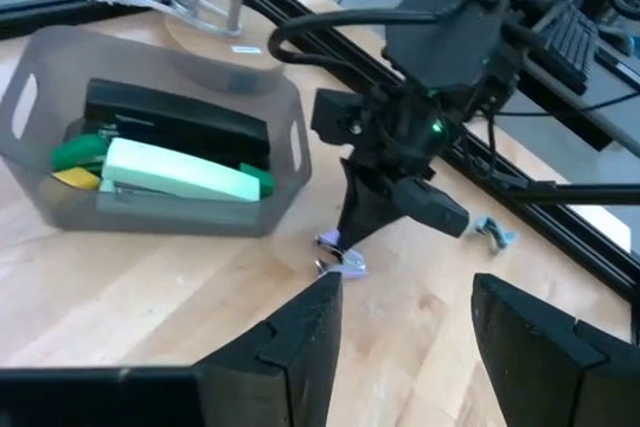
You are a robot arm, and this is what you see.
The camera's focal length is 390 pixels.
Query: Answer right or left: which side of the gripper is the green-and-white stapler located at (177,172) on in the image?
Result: Left.
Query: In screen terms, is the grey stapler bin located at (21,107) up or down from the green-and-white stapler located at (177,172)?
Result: Up.
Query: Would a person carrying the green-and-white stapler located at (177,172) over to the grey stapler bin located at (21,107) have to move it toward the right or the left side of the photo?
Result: Left.
